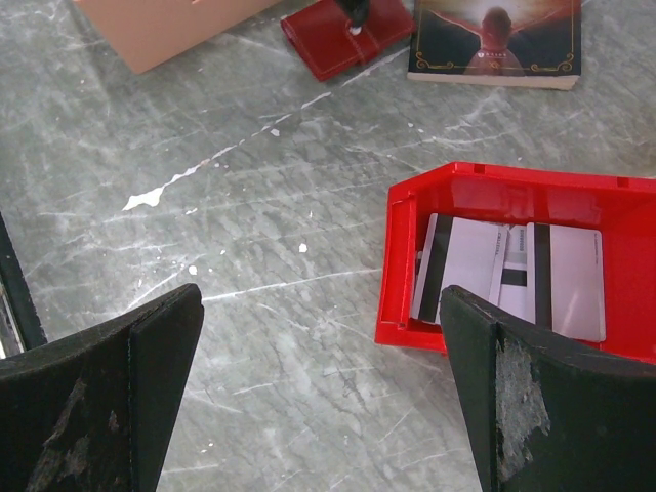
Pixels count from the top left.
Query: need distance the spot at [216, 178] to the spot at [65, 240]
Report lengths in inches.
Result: 5.7
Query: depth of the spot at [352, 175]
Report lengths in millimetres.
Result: 350
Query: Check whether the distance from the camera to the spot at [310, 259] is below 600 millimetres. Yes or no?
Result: yes
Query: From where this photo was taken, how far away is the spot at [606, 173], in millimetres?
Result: 334
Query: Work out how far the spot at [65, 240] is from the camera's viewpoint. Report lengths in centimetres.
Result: 35.5
